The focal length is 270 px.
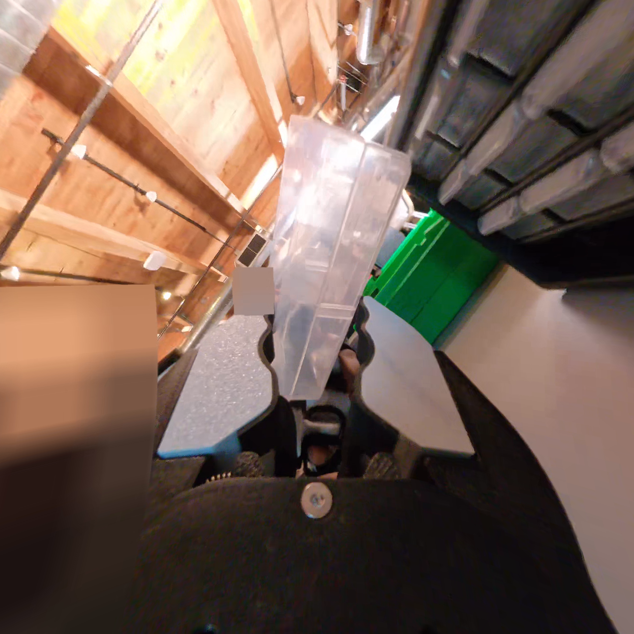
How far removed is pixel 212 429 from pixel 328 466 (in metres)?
0.160

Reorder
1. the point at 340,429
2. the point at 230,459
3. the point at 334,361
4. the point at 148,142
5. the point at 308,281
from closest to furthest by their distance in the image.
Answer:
the point at 230,459 → the point at 308,281 → the point at 334,361 → the point at 340,429 → the point at 148,142

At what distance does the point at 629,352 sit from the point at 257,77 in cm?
405.8

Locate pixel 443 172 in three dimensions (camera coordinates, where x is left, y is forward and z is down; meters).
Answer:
(-0.109, 0.230, -0.125)

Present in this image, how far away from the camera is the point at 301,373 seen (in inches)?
5.59

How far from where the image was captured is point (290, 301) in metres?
0.122

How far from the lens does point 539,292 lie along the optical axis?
0.284 meters

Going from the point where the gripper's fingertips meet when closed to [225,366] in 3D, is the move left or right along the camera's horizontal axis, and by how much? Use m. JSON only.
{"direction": "left", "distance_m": 0.029}

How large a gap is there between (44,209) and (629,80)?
11.131 ft

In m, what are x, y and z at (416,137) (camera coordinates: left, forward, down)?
(-0.075, 0.200, -0.135)

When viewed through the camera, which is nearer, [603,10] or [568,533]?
[568,533]

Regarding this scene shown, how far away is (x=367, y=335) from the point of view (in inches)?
3.92

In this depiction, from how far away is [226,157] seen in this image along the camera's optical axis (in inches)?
150.06

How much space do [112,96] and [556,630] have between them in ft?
11.088

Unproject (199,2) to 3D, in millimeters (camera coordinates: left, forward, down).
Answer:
(1031, 2343, -2768)

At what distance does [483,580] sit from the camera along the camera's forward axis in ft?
0.134

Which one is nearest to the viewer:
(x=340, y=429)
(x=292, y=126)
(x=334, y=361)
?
(x=292, y=126)

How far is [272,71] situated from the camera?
3.522m

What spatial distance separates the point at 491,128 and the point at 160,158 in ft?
12.272

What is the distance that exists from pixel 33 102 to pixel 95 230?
42.47 inches

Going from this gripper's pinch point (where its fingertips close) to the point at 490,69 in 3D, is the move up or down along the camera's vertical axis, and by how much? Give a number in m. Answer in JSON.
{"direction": "up", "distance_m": 0.118}

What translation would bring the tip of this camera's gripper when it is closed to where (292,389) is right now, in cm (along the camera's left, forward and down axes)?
(1.3, 0.3, 4.8)

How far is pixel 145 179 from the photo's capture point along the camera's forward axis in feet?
9.771

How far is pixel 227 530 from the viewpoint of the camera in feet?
0.150

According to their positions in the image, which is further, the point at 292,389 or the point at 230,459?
the point at 292,389

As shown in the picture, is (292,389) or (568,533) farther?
(292,389)

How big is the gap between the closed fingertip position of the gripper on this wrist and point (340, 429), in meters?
0.104
